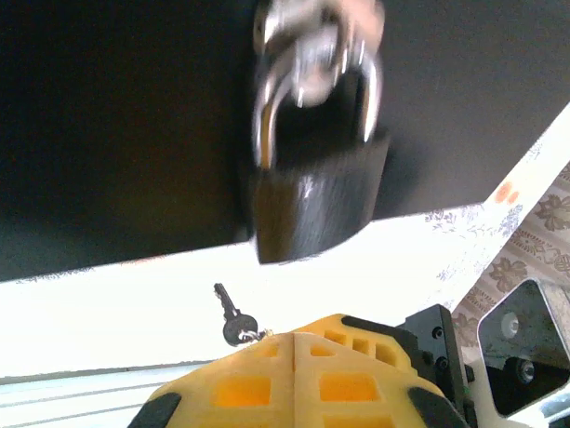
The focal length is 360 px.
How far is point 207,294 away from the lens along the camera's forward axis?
1.117 feet

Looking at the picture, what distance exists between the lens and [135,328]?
1.046 feet

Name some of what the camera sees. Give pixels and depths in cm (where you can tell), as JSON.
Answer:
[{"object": "small dark key", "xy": [231, 313], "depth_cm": 16.4}, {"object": "padlock", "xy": [316, 202]}]

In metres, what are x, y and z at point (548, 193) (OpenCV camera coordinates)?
(0.480, -0.038, 0.652)

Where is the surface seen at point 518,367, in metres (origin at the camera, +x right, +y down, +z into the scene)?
(0.086, 0.056, 0.131)

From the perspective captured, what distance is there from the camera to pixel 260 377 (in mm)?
70

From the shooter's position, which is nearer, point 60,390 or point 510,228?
point 60,390

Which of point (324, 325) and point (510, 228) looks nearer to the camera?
point (324, 325)

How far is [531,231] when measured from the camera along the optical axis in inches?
26.03

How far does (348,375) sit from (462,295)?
26.94 inches

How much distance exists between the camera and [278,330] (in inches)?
16.91

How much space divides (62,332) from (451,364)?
0.281 metres

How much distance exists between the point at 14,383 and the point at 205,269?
17.1 centimetres

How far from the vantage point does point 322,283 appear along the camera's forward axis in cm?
42.2

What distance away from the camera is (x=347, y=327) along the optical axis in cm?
16.1

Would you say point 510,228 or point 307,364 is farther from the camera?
point 510,228

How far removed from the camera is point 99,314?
0.292m

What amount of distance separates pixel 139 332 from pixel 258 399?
0.948 ft
